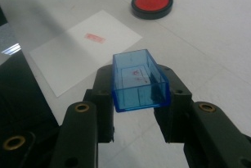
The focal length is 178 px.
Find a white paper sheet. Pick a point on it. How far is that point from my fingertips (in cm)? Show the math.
Where the fingertips would meet: at (131, 79), depth ~ 11.2 cm
White paper sheet: at (83, 48), depth ~ 27.2 cm
Ahead = object depth - fingertip depth = 27.2 - 11.2 = 16.0 cm
Right of the fingertips ~ -6.0 cm
Down from the fingertips ~ -3.8 cm
Total distance = sqrt(ahead**2 + right**2 + down**2) = sqrt(16.0**2 + (-6.0)**2 + (-3.8)**2) = 17.5 cm
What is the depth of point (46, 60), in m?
0.269
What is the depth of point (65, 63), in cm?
26.0
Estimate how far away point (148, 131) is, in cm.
18.8
